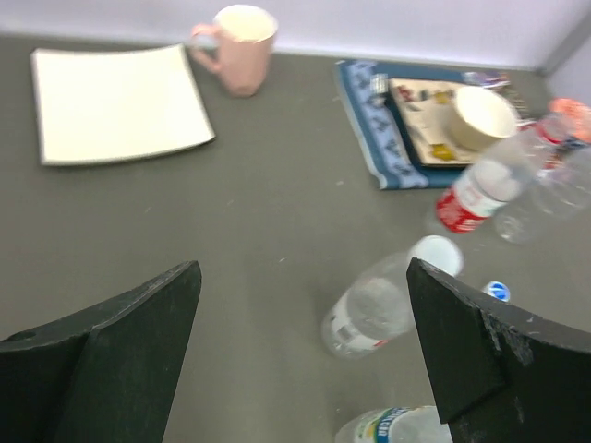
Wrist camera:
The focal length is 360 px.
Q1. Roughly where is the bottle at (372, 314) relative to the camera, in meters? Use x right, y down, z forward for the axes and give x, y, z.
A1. (0.062, 0.078, 0.307)

